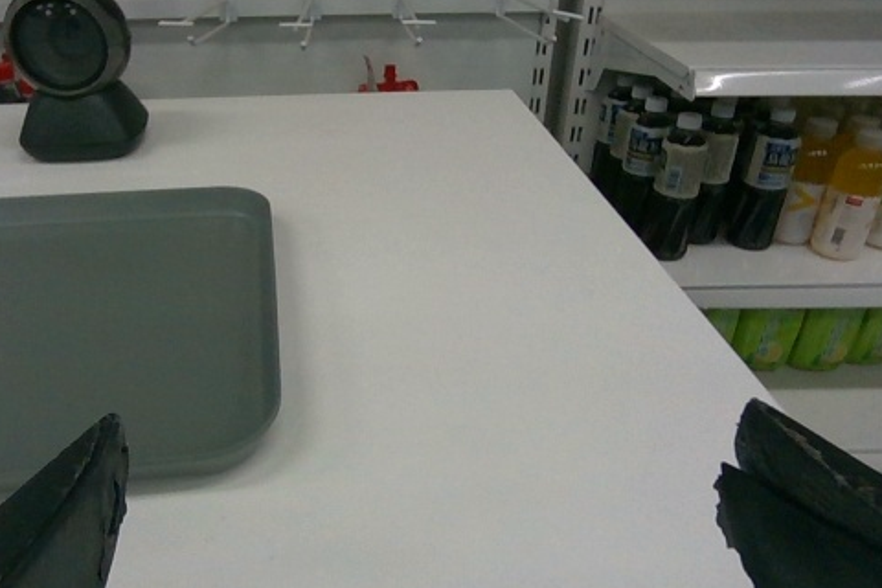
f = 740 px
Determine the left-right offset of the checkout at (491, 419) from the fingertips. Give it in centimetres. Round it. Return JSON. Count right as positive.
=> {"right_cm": 5}
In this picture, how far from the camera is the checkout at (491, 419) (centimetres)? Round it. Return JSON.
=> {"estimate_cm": 34}
